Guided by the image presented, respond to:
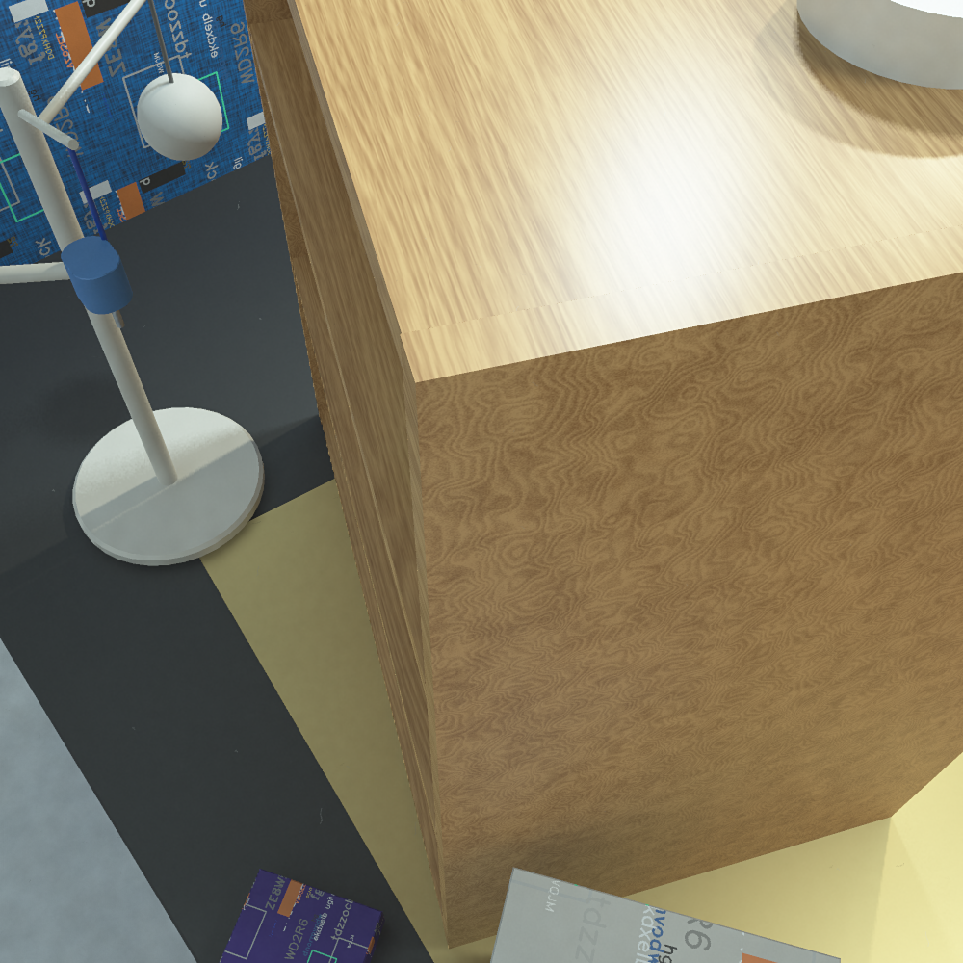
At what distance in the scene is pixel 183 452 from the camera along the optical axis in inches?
34.00

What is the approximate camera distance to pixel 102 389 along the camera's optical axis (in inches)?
36.31

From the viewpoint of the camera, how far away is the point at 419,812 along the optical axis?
693mm

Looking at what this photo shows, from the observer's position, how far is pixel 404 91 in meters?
0.259

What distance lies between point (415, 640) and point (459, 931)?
0.334m

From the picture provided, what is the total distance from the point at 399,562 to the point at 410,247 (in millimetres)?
182

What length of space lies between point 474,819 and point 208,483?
0.479 meters

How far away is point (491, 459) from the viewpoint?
0.759 ft

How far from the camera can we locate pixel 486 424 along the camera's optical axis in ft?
0.723

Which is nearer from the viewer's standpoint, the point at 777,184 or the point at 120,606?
the point at 777,184

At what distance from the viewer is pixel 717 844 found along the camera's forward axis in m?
0.625

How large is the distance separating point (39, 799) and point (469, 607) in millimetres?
1339

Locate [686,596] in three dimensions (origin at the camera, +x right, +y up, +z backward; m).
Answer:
(0.064, -0.036, -0.320)

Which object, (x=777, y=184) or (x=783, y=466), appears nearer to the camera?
(x=777, y=184)

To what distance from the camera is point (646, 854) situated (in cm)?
59.5

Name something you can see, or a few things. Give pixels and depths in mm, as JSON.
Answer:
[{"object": "plug", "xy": [97, 276], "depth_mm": 532}]

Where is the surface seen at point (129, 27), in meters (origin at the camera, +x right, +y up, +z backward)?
(-0.316, 0.408, -0.920)

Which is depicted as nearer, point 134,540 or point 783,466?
point 783,466
